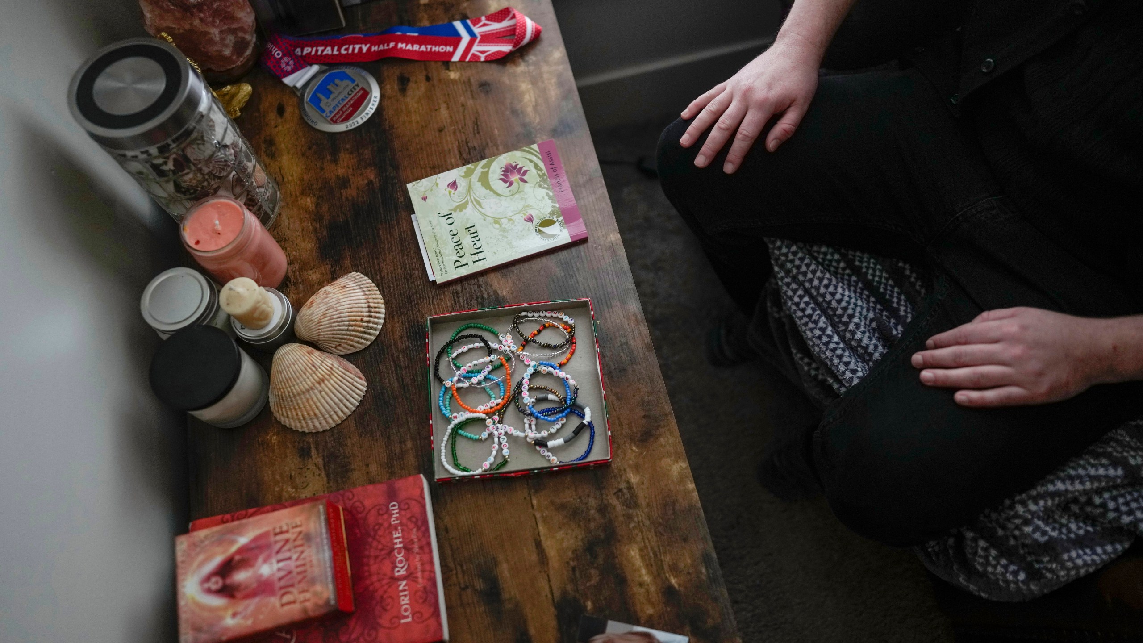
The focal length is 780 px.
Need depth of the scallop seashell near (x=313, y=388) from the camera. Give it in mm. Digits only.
700
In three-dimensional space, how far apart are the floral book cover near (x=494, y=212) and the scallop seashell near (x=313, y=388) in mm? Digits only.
249
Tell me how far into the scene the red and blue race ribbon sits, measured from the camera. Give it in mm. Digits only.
887
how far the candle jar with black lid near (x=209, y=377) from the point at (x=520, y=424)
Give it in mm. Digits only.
264
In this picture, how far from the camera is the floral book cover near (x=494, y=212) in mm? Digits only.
796
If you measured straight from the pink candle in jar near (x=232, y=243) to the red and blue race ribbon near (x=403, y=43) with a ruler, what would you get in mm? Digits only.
333
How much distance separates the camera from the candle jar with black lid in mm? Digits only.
642
